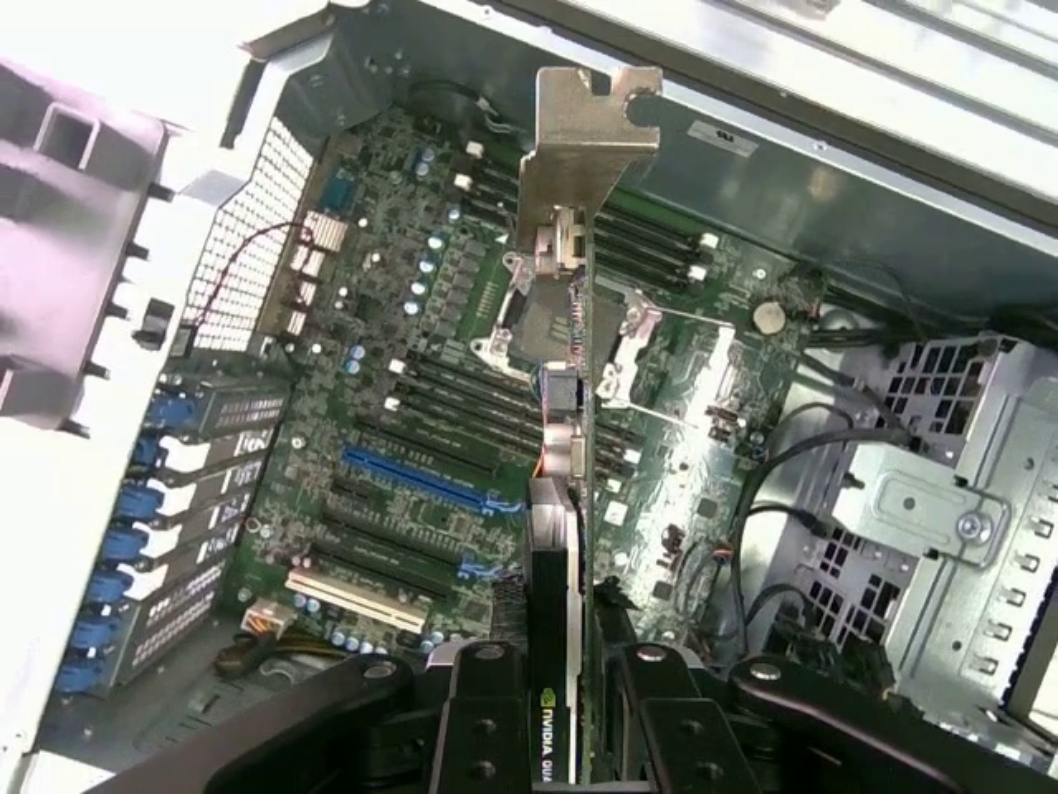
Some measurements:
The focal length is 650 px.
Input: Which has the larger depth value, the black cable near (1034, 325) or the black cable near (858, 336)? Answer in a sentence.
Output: The black cable near (858, 336) is the more distant one.
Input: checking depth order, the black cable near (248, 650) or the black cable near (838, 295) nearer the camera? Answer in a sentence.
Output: That's the black cable near (248, 650).
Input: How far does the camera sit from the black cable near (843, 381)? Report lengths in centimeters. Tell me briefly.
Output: About 41.7 centimetres from the camera.
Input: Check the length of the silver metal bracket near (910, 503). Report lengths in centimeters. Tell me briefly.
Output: About 8.1 centimetres, I think.
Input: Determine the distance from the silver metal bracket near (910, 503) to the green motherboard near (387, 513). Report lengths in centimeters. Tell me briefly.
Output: About 28.8 centimetres.
